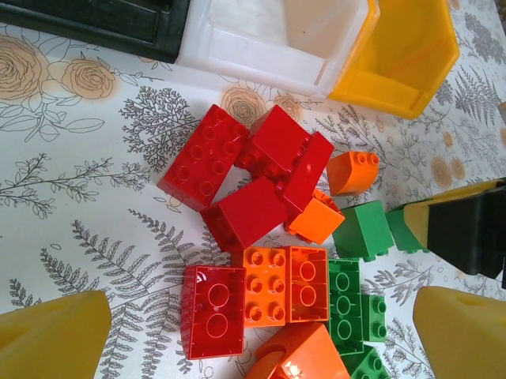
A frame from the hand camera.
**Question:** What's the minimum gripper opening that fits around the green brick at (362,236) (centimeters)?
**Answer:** 4.2 cm

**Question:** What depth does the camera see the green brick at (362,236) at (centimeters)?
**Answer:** 22.8 cm

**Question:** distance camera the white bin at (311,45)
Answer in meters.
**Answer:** 0.247 m

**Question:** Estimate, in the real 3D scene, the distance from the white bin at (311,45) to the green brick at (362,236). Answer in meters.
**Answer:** 0.156 m

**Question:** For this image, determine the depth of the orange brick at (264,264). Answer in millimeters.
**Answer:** 194 mm

